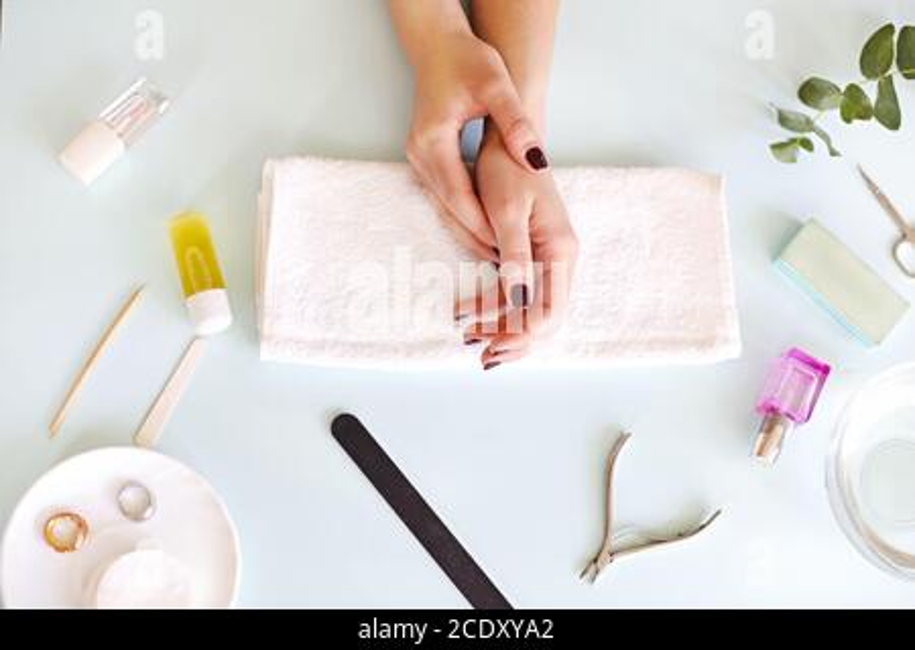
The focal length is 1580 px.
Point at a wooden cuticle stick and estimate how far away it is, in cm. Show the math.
Position in the image: (94, 360)
Endpoints: (49, 431), (139, 287)
Size in the image = √((139 − 49)² + (431 − 287)²) = 170 px
Physical size ≈ 11.8 cm
Distance from the camera = focal length × physical size ÷ size in the image = 1580 × 11.8 ÷ 170 = 109.7 cm
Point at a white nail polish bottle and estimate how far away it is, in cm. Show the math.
Position in the image: (114, 131)
Endpoints: (72, 173), (157, 90)
Size in the image = √((157 − 72)² + (173 − 90)²) = 119 px
Physical size ≈ 8.4 cm
Distance from the camera = focal length × physical size ÷ size in the image = 1580 × 8.4 ÷ 119 = 111.5 cm
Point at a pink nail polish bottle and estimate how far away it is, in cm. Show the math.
Position in the image: (787, 401)
Endpoints: (759, 460), (808, 354)
Size in the image = √((808 − 759)² + (460 − 354)²) = 117 px
Physical size ≈ 8.5 cm
Distance from the camera = focal length × physical size ÷ size in the image = 1580 × 8.5 ÷ 117 = 114.8 cm
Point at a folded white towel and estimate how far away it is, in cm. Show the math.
Position in the image: (409, 265)
Endpoints: (259, 265), (730, 273)
Size in the image = √((730 − 259)² + (273 − 265)²) = 471 px
Physical size ≈ 33.8 cm
Distance from the camera = focal length × physical size ÷ size in the image = 1580 × 33.8 ÷ 471 = 113.4 cm
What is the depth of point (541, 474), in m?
1.12
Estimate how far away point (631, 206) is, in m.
1.16
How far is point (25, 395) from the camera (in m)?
1.08
